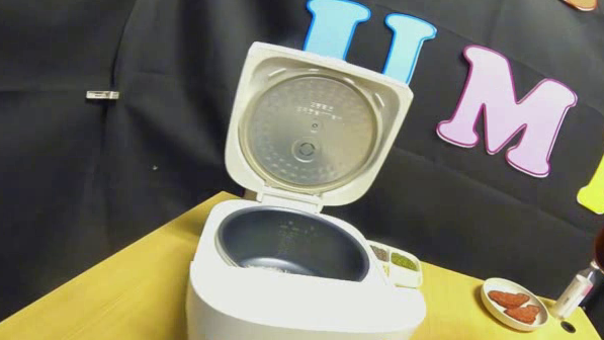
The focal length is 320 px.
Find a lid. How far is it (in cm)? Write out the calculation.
Position in the image: (319, 108)
Edge pixels: (231, 114), (387, 151)
Apparent size = sqrt((387 - 231)^2 + (151 - 114)^2) = 160 px
Actual size ≈ 24.3 cm
Depth = focal length * actual size / apparent size = 320 * 24.3 / 160 = 48.6 cm
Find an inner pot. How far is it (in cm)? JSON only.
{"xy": [274, 238], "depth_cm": 52.6}
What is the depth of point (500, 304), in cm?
61.8
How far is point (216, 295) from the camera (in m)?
0.243
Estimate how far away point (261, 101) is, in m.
0.436
